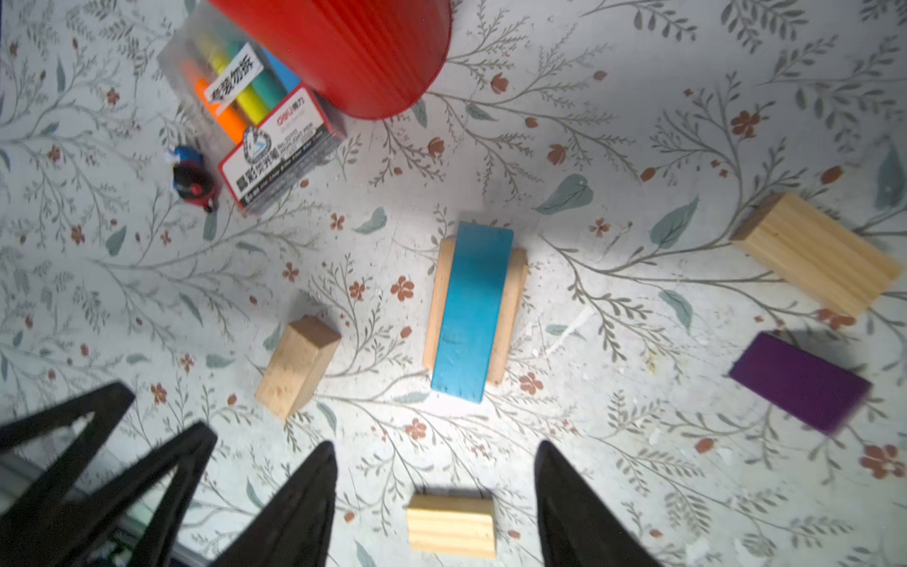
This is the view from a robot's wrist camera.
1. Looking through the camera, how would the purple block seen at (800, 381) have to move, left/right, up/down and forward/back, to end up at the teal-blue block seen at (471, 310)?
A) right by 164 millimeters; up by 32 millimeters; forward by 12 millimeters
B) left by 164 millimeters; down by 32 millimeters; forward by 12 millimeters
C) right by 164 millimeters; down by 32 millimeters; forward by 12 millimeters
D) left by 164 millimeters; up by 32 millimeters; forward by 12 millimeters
D
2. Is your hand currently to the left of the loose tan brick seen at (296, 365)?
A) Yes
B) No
B
